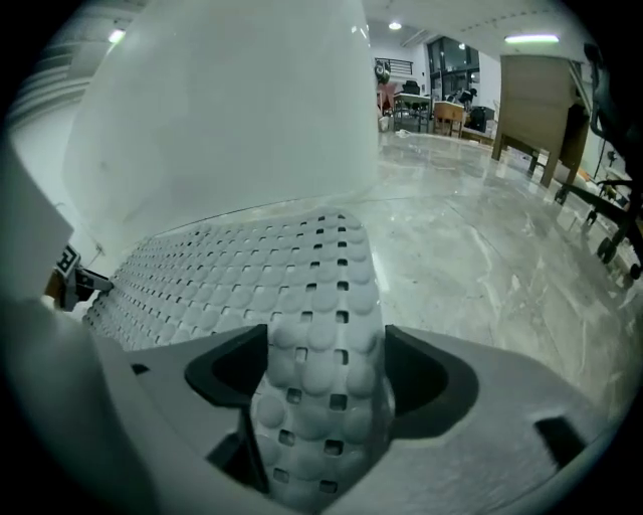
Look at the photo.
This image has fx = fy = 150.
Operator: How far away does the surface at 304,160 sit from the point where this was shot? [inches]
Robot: About 10.3 in
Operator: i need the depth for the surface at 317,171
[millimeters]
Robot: About 274 mm
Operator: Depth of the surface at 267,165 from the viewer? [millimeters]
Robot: About 264 mm
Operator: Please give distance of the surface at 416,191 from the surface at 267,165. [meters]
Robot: About 0.302 m
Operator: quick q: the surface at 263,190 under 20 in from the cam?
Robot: Yes
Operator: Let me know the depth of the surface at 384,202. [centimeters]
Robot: About 25.1 cm
